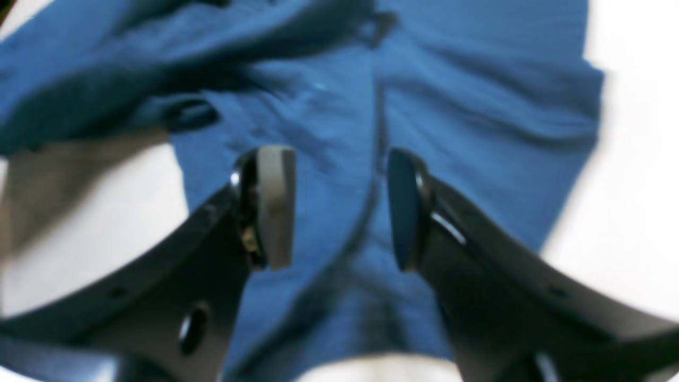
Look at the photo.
Between the spot at (427, 185) and the spot at (612, 181), the more distant from the lens is the spot at (612, 181).
Seen from the camera, the spot at (305, 356) lies at a depth of 7.5 in.
Looking through the camera, the spot at (442, 29) is about 8.6 in away.
Relative to the camera, the spot at (515, 213) sits at a depth of 7.2 in.
Looking through the camera, the spot at (504, 137) is about 7.7 in away.
